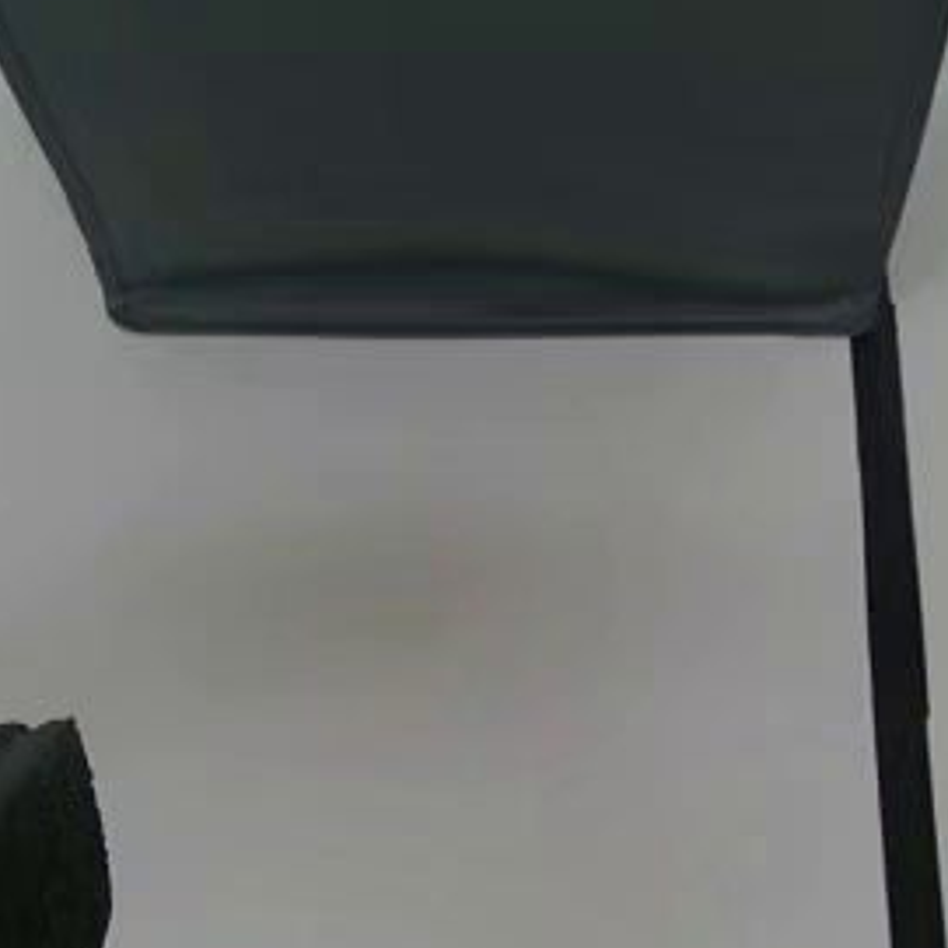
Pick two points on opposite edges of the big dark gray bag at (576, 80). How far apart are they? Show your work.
Real size ≈ 28.6 cm
Edges: (12, 80), (932, 80)
Apparent size = 932 - 12 = 920 px
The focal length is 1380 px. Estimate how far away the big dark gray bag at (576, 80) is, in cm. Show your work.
Distance = focal length × real size / apparent size = 1380 × 28.6 / 920 = 42.9 cm
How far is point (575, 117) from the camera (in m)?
0.43
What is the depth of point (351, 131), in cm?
43.7
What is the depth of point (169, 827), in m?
0.44
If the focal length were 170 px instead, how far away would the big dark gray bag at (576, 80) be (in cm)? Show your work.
Distance = focal length × real size / apparent size = 170 × 28.6 / 920 = 5.3 cm
